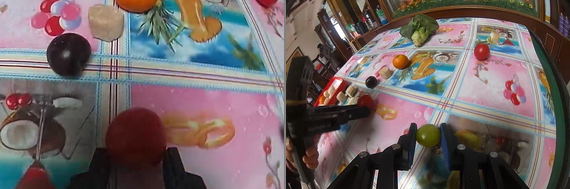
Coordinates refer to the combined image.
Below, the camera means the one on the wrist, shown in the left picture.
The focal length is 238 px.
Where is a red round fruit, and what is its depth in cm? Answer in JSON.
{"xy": [136, 136], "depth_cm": 10.6}
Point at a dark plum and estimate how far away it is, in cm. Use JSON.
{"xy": [66, 58], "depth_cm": 13.1}
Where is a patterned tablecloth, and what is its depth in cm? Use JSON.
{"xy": [215, 106], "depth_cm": 15.5}
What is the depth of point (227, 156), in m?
0.14
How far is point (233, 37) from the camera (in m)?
0.19
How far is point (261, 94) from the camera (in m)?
0.17
